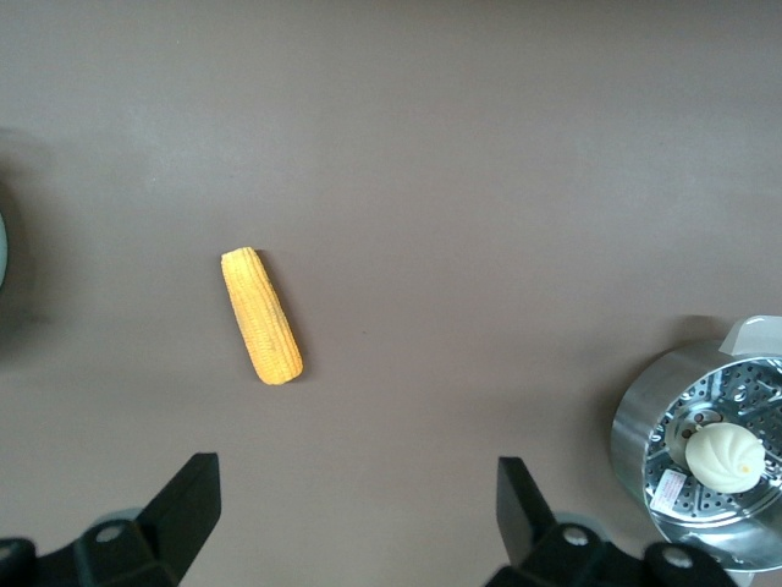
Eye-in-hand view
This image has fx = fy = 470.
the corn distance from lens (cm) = 50.0
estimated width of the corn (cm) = 4.7
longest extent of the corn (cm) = 15.0
